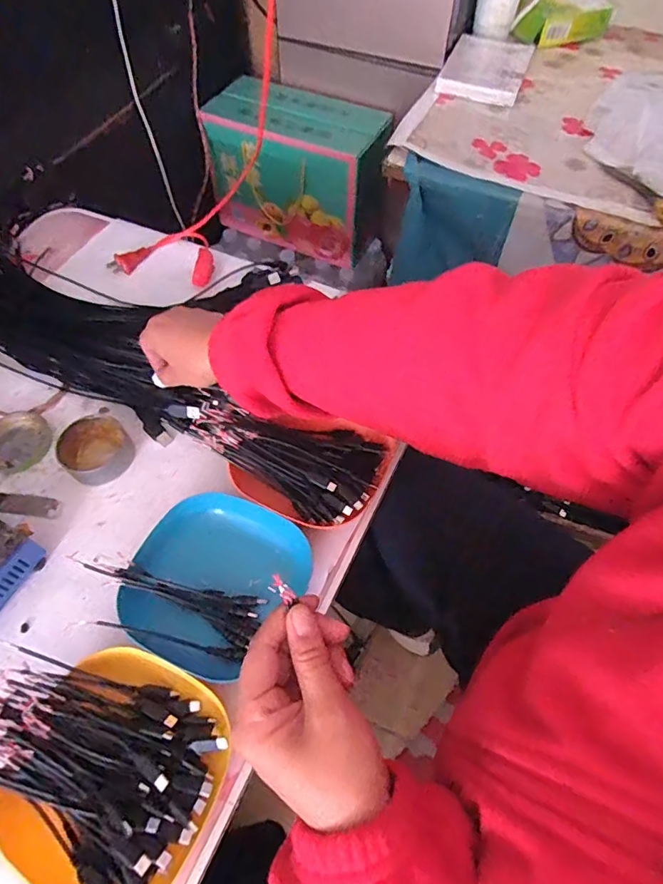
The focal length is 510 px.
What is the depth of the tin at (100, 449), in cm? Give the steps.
Edges: (66, 471), (121, 424)
Physical size ≈ 7.0 cm
Apparent size = √((121 − 66)² + (471 − 424)²) = 72 px
Distance from the camera = focal length × physical size ÷ apparent size = 510 × 7.0 ÷ 72 = 49.6 cm
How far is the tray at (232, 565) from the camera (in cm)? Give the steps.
Edges: (267, 510), (157, 656)
Physical size ≈ 15.2 cm
Apparent size = √((267 − 157)² + (656 − 510)²) = 183 px
Distance from the camera = focal length × physical size ÷ apparent size = 510 × 15.2 ÷ 183 = 42.4 cm
